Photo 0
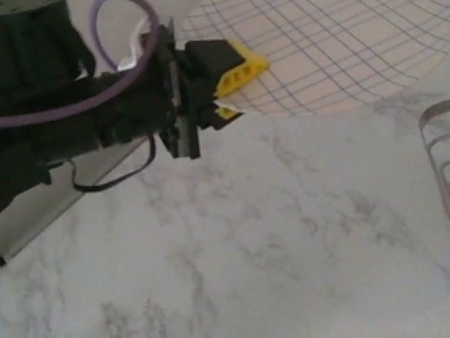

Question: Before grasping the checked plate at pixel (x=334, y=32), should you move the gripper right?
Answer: Yes.

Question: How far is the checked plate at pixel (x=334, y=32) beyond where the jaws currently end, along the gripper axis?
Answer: Approx. 38 cm.

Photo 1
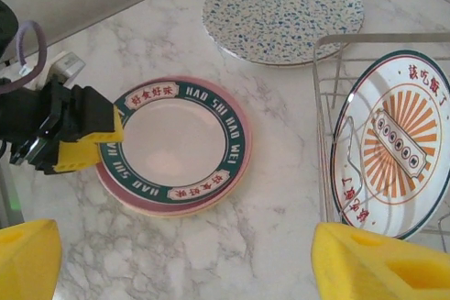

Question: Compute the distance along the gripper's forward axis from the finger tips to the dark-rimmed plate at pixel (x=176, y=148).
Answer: Approx. 33 cm.

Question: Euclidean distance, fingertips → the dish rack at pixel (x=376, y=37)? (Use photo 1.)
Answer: Approx. 39 cm.

